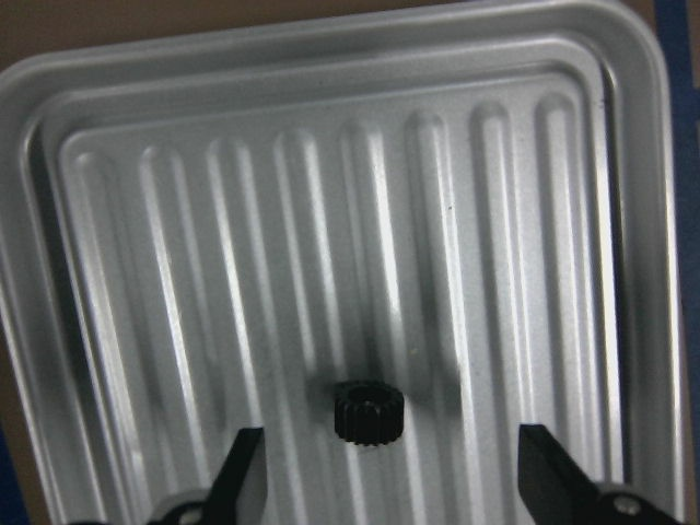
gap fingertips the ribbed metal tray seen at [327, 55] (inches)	5
